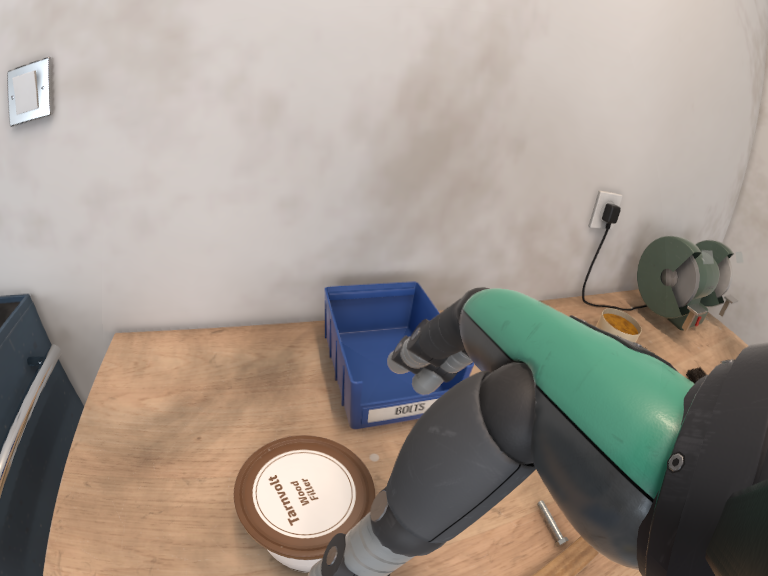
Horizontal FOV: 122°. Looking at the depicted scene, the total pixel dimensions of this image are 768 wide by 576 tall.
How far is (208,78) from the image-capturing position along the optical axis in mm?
367

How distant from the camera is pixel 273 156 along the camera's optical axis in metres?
0.449

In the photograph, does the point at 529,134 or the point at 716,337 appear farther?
the point at 716,337

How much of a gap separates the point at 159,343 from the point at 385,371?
14.41 inches

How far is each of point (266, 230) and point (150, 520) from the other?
41.0 centimetres

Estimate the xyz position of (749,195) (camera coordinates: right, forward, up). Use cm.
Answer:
(135.1, 80.2, 34.2)

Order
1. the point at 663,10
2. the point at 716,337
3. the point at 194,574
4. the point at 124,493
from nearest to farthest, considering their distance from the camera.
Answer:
1. the point at 194,574
2. the point at 124,493
3. the point at 663,10
4. the point at 716,337

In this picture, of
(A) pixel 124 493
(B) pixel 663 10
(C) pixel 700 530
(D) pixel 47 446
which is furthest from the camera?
(B) pixel 663 10

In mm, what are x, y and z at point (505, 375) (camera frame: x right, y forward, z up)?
(33, 93, -24)

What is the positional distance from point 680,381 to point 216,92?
0.507m

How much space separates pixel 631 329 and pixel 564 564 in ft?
1.781

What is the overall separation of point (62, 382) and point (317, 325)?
21.17 inches

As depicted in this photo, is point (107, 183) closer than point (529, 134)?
Yes

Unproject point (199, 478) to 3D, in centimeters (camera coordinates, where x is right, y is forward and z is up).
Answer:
(-20.5, 32.4, -21.1)

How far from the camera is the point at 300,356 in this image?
1.715 ft

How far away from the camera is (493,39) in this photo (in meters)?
0.433

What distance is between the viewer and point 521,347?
0.322 ft

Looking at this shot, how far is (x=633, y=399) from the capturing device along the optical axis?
2.37 inches

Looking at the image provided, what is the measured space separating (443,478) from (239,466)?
0.348 metres

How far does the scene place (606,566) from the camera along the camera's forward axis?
25.5 centimetres

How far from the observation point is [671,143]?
63.0 centimetres

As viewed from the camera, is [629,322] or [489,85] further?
[629,322]

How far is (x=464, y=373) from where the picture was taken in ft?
1.360
